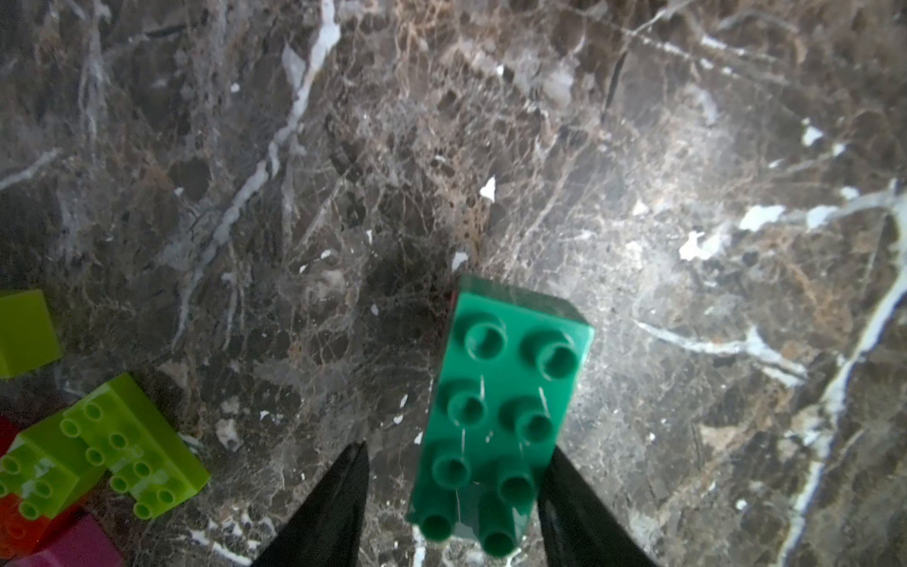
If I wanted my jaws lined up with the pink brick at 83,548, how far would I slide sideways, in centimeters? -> 18.9 cm to the left.
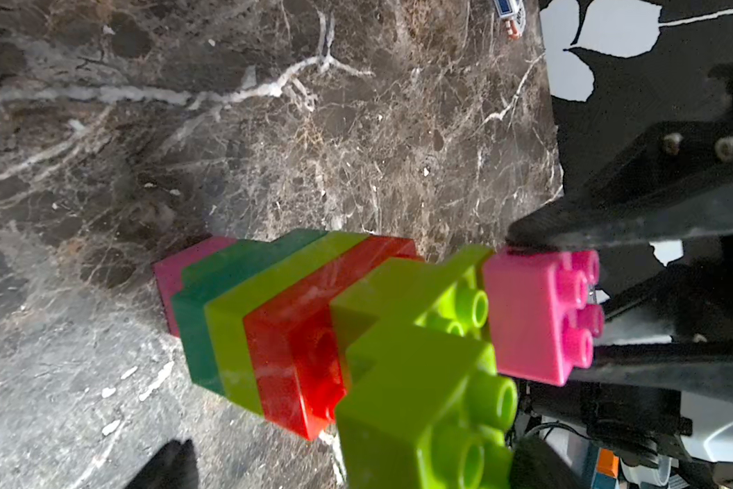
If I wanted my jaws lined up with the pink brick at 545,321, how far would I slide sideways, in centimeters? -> 5.3 cm to the right.
